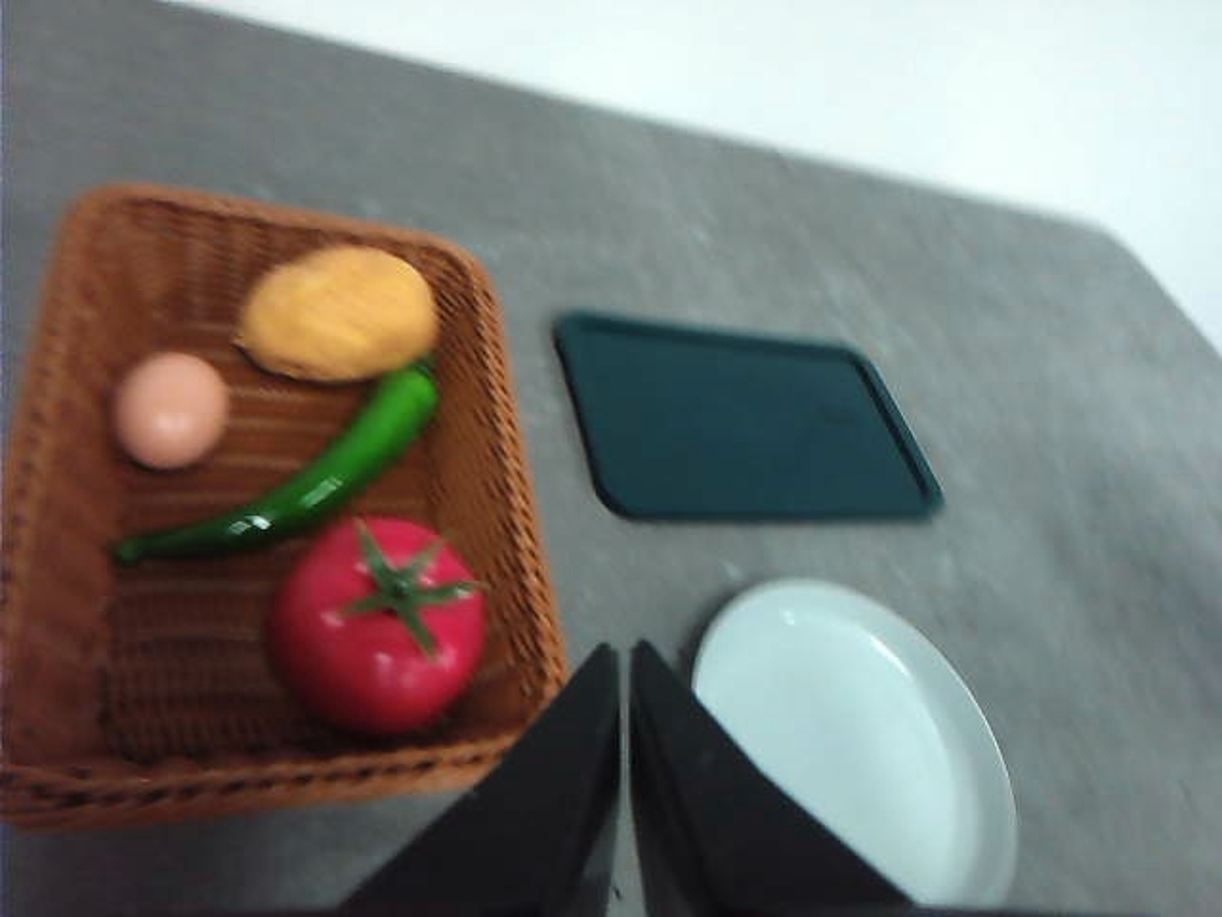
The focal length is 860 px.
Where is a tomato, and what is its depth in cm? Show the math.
Location: (375, 621)
Edges: (305, 554), (451, 700)
Size in the image = √((451 - 305)² + (700 - 554)²) = 206 px
True size ≈ 7.7 cm
Depth = focal length · true size / size in the image = 860 · 7.7 / 206 = 32.1 cm
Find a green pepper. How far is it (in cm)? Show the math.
Location: (401, 405)
Edges: (179, 556), (438, 395)
Size in the image = √((438 - 179)² + (556 - 395)²) = 305 px
True size ≈ 14.0 cm
Depth = focal length · true size / size in the image = 860 · 14.0 / 305 = 39.5 cm
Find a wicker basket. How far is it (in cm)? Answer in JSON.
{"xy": [146, 711], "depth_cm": 32.6}
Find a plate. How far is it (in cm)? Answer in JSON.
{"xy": [829, 688], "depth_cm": 47.4}
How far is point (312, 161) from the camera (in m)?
0.571
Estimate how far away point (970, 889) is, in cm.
42.6
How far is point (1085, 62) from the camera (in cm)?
89.9
